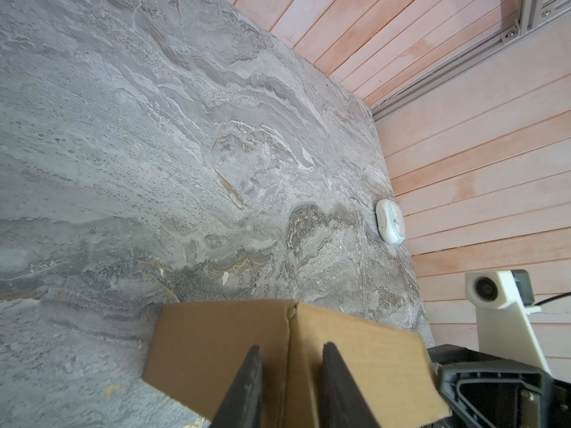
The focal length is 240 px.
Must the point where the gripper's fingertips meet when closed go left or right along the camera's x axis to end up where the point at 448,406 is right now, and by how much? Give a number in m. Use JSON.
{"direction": "right", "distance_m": 0.114}

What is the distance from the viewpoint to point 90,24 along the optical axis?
22.3cm

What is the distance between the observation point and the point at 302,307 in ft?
0.363

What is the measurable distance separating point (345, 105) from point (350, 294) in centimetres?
44.2

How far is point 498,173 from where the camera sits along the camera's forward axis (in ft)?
2.015

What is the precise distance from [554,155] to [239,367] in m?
0.806

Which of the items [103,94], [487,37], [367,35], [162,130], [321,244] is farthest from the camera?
[487,37]

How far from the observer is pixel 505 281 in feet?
0.672

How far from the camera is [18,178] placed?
0.164 meters

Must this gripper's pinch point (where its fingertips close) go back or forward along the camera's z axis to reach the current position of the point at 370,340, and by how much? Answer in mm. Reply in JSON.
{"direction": "forward", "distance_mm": 49}

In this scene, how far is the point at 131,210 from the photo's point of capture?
0.206 m

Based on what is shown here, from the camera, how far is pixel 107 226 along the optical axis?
0.628 ft

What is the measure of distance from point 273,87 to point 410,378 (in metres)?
0.398

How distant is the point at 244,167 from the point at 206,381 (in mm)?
229

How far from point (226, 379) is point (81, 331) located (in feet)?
0.386

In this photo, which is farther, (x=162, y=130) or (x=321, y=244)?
(x=321, y=244)

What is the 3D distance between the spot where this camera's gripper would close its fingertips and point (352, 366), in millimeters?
44

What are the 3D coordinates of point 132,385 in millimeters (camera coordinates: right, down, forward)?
(-112, 117, 175)

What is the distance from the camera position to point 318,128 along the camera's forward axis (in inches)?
18.80

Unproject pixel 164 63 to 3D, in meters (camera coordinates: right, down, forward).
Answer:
(-0.129, -0.151, 0.266)

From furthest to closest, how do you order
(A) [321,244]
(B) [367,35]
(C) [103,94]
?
(B) [367,35], (A) [321,244], (C) [103,94]

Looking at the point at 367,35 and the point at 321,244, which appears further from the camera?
the point at 367,35

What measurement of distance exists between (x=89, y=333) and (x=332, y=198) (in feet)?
1.224

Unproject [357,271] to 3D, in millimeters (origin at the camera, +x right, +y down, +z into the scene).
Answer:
(135, 102, 447)

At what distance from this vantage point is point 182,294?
216 millimetres

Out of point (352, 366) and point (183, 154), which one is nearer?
point (352, 366)

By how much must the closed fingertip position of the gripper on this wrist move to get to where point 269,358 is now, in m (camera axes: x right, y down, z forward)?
(-0.009, 0.005, 0.010)
